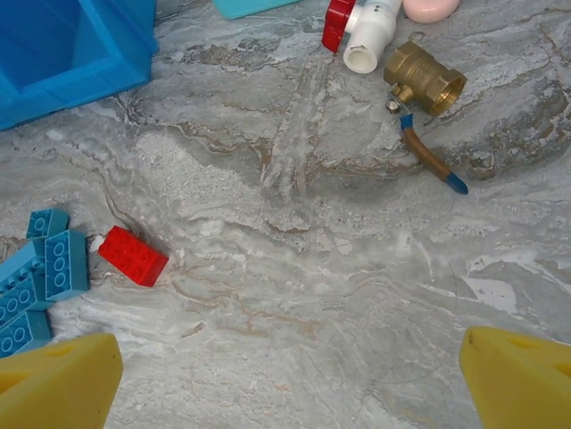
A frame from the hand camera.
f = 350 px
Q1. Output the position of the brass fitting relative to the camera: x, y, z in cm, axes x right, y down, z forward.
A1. [10.3, -10.9, 27.3]

